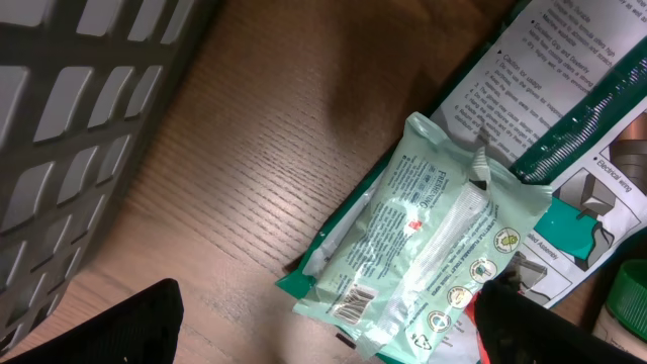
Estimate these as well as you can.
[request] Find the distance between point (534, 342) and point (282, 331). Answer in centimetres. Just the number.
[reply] 19.4
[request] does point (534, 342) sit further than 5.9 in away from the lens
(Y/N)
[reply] N
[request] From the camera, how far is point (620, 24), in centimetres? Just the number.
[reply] 14.9
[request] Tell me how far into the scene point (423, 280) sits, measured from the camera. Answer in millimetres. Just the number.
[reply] 173
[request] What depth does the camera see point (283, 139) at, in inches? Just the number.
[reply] 7.7
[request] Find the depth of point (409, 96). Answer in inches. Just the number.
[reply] 7.1
